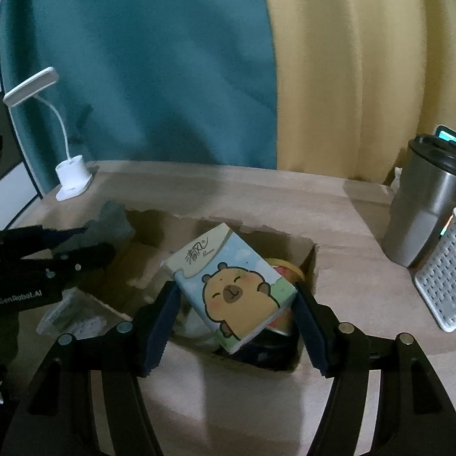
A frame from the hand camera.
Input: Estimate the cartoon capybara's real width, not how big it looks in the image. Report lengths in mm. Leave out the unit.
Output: 34
